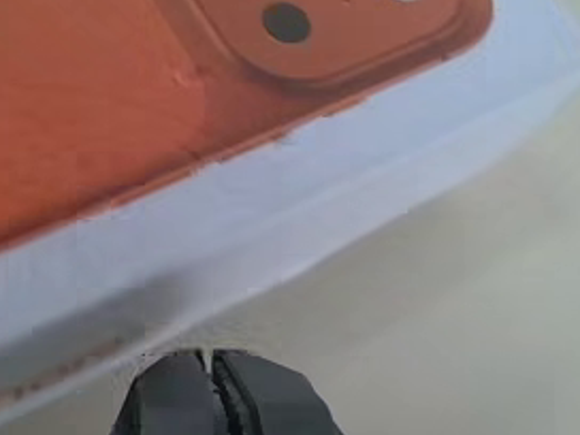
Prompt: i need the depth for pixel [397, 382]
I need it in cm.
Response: 12.8

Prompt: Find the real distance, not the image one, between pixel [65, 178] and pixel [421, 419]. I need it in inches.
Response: 2.5

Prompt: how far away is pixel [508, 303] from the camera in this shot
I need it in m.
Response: 0.142

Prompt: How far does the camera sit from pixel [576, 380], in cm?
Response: 13.9

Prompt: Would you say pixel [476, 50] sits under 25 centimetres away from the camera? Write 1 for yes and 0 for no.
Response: 1

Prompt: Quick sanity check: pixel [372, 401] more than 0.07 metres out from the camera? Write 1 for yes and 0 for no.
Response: 1

